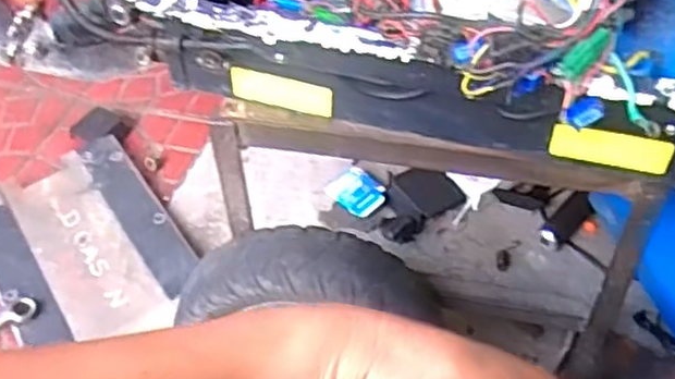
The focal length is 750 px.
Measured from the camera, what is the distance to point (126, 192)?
1.008 metres

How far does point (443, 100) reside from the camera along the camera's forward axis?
525 millimetres

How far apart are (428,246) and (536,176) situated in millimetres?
405

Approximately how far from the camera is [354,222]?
978 mm

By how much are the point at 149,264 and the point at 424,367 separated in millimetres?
716

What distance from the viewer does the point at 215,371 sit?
0.248 meters

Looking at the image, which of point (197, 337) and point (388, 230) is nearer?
point (197, 337)

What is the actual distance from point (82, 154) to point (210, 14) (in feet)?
1.992

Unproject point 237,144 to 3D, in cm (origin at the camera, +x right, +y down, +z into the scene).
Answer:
(-8.1, -3.7, 61.0)

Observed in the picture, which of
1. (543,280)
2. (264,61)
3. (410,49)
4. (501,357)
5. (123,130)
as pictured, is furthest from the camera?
(123,130)

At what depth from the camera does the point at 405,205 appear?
986 mm

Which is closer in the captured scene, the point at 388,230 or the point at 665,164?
the point at 665,164

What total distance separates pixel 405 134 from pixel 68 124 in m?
0.751

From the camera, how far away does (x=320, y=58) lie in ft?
1.714

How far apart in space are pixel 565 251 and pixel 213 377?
2.546 feet

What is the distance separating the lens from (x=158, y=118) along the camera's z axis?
1.133 m

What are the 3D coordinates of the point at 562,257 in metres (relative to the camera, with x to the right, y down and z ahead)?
(0.286, 0.087, 0.945)

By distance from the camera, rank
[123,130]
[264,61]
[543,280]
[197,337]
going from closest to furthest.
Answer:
[197,337] → [264,61] → [543,280] → [123,130]

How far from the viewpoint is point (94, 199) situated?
3.312 ft

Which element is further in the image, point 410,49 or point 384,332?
point 410,49

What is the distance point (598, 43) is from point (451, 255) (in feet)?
1.776

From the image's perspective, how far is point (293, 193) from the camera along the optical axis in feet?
3.424

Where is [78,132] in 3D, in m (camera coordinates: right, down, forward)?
(-0.385, -0.085, 1.122)
